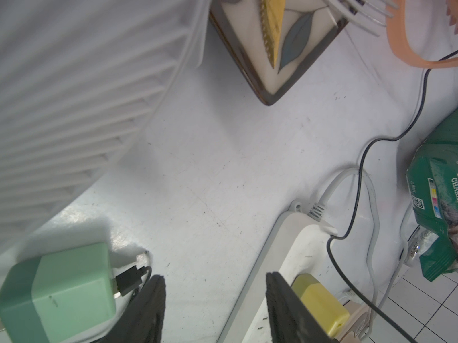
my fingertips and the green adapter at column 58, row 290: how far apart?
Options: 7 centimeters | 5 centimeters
7 centimeters
